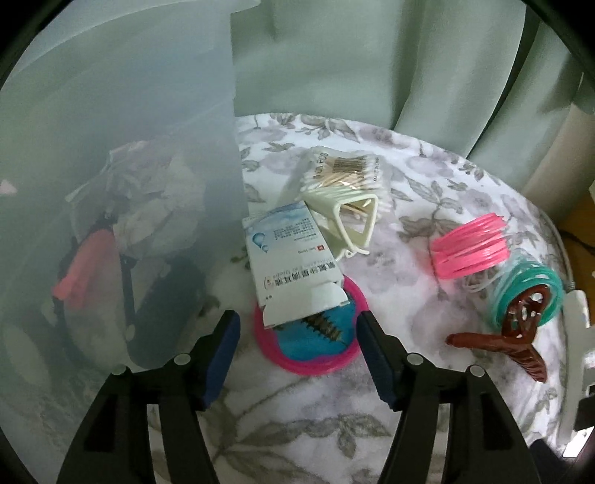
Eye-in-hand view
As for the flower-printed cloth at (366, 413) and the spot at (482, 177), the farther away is the spot at (482, 177).
